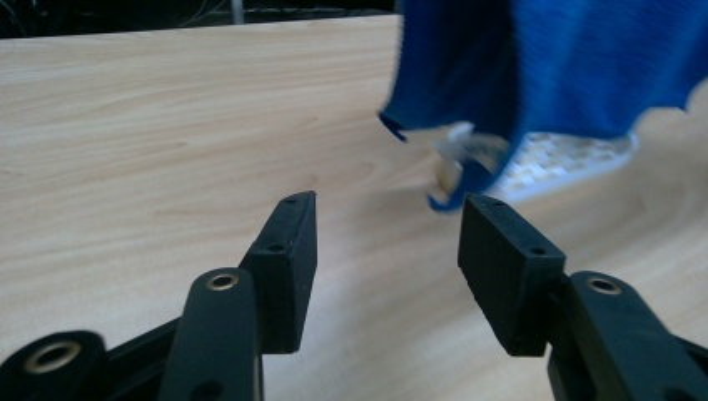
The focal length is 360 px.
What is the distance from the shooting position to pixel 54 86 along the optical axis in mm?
277

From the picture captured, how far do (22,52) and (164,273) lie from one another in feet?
0.865

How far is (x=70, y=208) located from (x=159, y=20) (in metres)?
1.397

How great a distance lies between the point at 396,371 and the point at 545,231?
14.0 centimetres

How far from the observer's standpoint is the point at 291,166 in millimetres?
251

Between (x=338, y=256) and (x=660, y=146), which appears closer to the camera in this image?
(x=338, y=256)

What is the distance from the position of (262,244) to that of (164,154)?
0.669ft

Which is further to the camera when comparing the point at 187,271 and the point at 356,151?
the point at 356,151

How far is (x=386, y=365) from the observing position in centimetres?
17.2

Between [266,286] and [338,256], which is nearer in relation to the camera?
[266,286]

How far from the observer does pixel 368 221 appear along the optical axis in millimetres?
226

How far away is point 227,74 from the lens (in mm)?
316

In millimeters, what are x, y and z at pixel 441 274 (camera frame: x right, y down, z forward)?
(50, 42, 208)

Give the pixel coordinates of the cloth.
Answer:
(566, 67)

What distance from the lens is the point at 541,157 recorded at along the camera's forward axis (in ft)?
0.890

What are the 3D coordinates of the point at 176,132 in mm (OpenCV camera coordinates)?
(-128, -49, 259)

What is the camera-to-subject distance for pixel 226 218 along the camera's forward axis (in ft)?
0.706

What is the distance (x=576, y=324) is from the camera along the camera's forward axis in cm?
6.3
